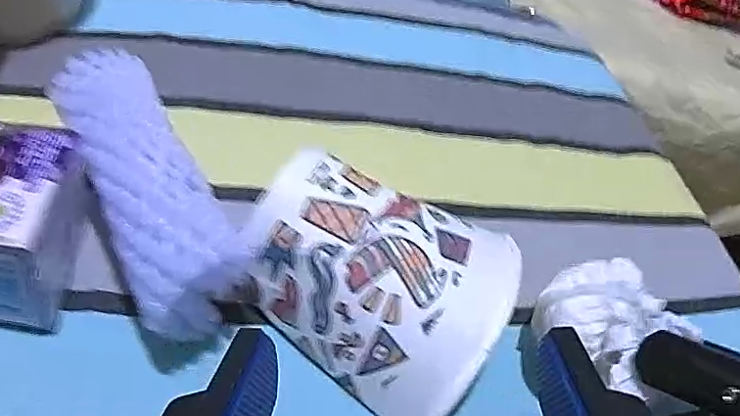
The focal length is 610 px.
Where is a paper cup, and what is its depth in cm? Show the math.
Position in the image: (390, 282)
Endpoints: (247, 224), (489, 356)
Size in pixels = √((489 − 247)² + (356 − 224)²) = 276 px
True size ≈ 7.7 cm
Depth = focal length × true size ÷ size in pixels = 610 × 7.7 ÷ 276 = 17.0 cm
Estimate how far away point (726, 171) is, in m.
0.648
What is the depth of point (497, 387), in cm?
18.3
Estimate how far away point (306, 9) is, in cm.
32.9
